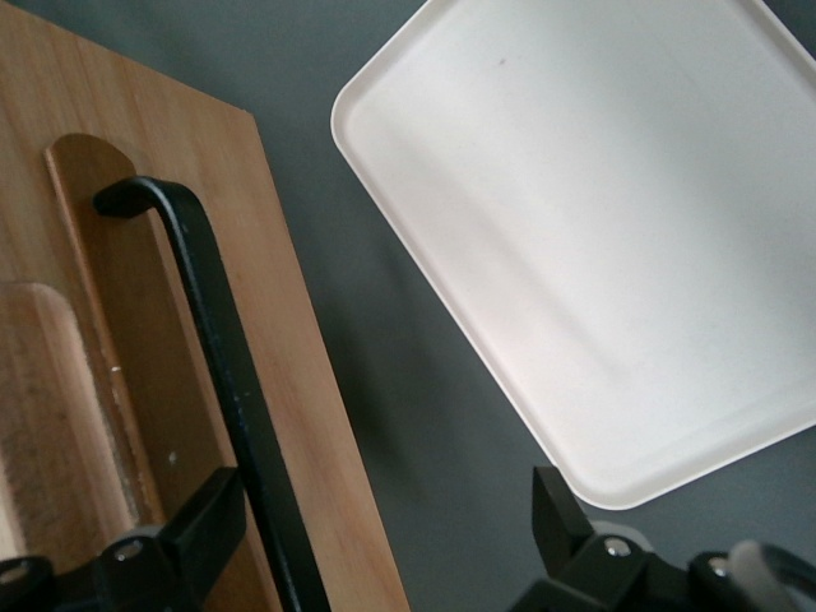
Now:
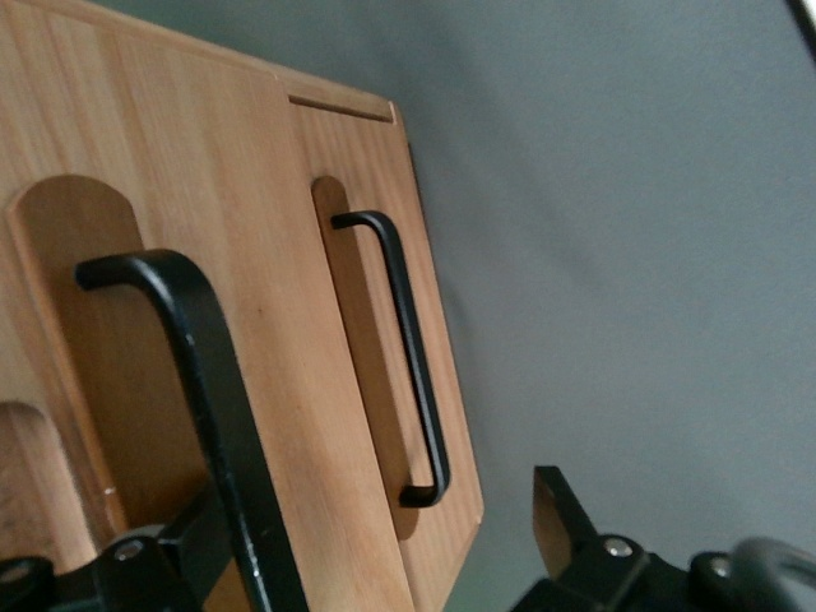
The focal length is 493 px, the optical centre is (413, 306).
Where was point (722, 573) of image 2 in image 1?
on the gripper
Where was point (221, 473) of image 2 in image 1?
on the gripper
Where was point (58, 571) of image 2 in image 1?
on the gripper
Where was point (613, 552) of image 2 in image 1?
on the gripper
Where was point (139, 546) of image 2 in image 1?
on the gripper
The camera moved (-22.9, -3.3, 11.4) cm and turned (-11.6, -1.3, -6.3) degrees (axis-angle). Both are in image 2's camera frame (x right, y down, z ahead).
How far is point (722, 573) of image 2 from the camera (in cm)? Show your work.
In image 1: it moves with the camera, so can't triangulate
Depth by eye: about 8.6 cm
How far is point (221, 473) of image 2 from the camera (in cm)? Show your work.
In image 1: it moves with the camera, so can't triangulate
Depth by eye: about 11.7 cm
